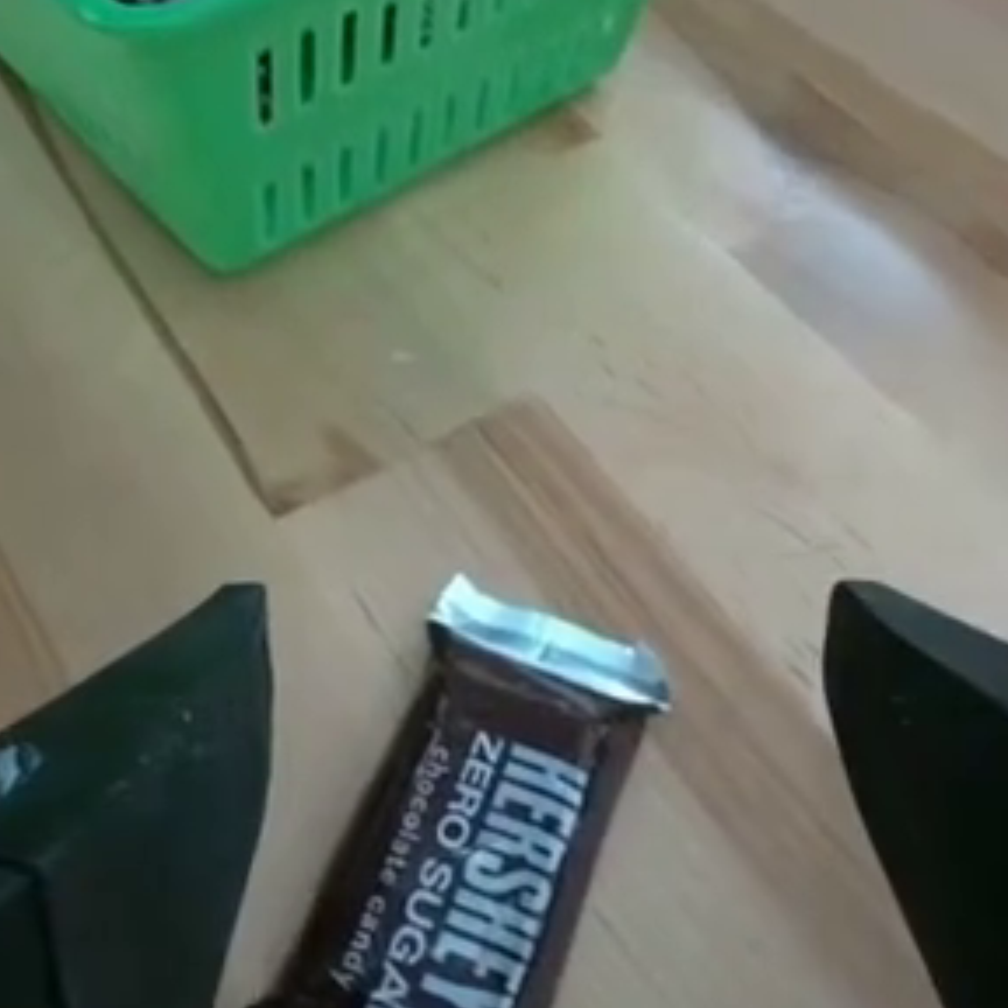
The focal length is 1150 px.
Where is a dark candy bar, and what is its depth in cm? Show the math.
Location: (404, 1006)
Edge pixels: (350, 829), (572, 932)
Span in pixels = sqrt((572 - 350)**2 + (932 - 829)**2) = 245 px
Real span ~ 2.7 cm
Depth = focal length * real span / span in pixels = 1150 * 2.7 / 245 = 12.7 cm
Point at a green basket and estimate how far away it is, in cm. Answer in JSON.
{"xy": [281, 92], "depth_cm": 15.4}
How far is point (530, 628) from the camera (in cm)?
14.2
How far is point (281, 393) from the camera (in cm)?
17.1
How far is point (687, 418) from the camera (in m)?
0.17
